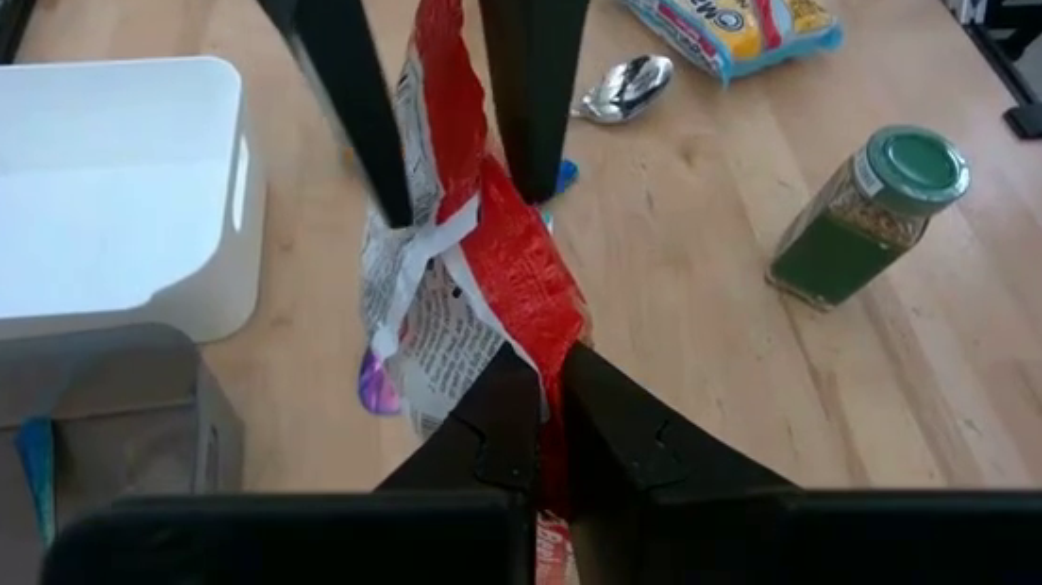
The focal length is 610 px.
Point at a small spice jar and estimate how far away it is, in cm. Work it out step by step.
Location: (857, 227)
Edges: (791, 291), (945, 138)
Size in the image = √((945 - 791)² + (291 - 138)²) = 217 px
True size ≈ 10.8 cm
Distance from the camera = focal length · true size / size in the image = 610 · 10.8 / 217 = 30.4 cm
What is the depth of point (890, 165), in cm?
27.2
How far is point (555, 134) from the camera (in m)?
0.107
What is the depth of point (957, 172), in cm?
26.9
